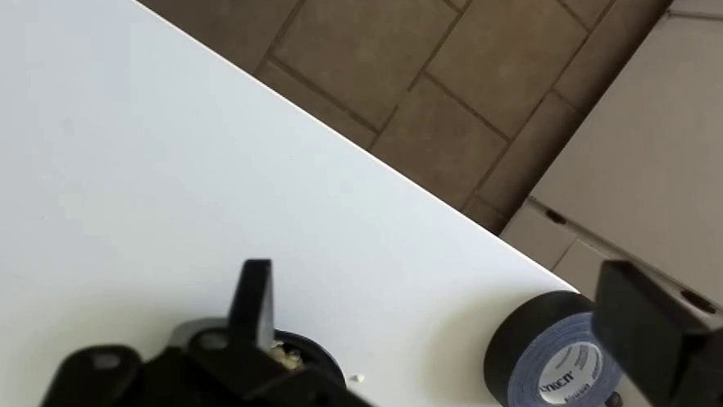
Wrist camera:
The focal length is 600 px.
point (651, 213) depth beyond point (95, 259) (m):
0.75
point (591, 48) camera range (m):
1.47
point (663, 86) to point (651, 213) dist (m):
0.31
point (616, 150) depth estimate (m):
1.38
point (663, 86) camera range (m):
1.36
